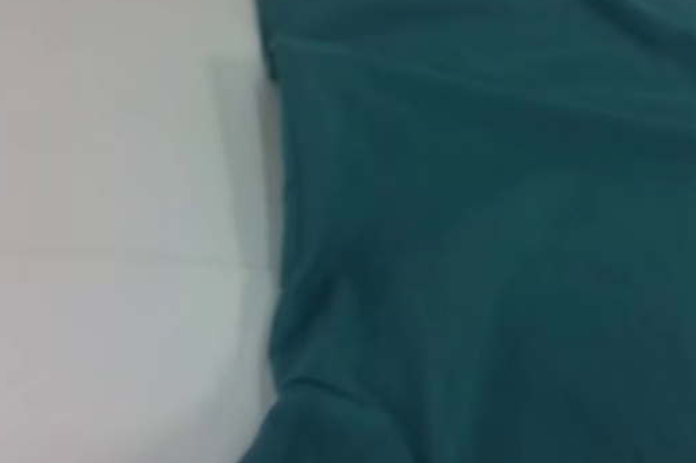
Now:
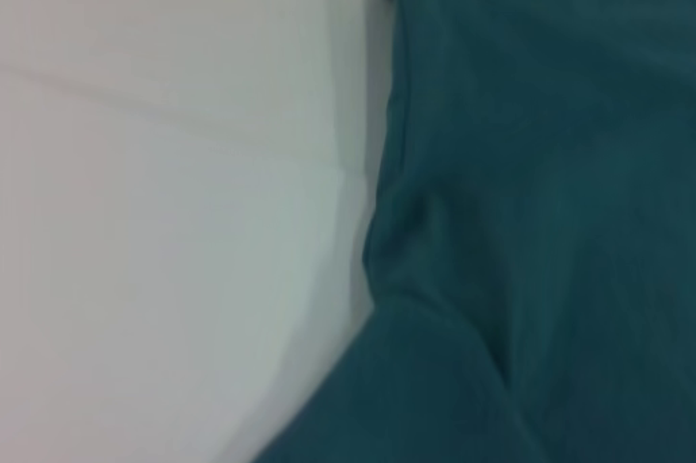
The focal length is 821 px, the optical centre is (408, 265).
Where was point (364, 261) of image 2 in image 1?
[270, 352]
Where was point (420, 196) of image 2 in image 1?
[322, 280]
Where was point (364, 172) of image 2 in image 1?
[266, 265]
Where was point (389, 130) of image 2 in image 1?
[285, 220]
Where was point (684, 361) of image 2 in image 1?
[616, 397]
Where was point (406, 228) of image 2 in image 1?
[309, 316]
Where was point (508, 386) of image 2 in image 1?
[429, 460]
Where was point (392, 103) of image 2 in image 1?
[285, 192]
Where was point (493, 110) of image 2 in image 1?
[393, 179]
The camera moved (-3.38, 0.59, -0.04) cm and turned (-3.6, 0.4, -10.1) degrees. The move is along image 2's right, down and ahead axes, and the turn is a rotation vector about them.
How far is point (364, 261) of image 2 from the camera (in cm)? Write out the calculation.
In image 1: (270, 352)
Lens distortion: small
Corrected for the turn = (270, 352) rotated by (3.6, -0.4, 10.1) degrees = (256, 275)
Parallax in x = 256 - 364 = -108 px
Pixels from centre = 256 - 408 = -152 px
Depth = (focal length × move right - pixels from centre × move ahead) / parallax = (821 × (-3.38) - (-152) × (-0.04)) / (-108) = (-2774.98 - 6.08) / (-108) = -2781.06 / (-108) = 25.8 cm
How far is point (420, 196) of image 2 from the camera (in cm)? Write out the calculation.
In image 1: (322, 280)
Lens distortion: small
Corrected for the turn = (322, 280) rotated by (3.6, -0.4, 10.1) degrees = (319, 213)
Parallax in x = 319 - 420 = -101 px
Pixels from centre = 319 - 408 = -89 px
Depth = (focal length × move right - pixels from centre × move ahead) / parallax = (821 × (-3.38) - (-89) × (-0.04)) / (-101) = (-2774.98 - 3.56) / (-101) = -2778.54 / (-101) = 27.5 cm
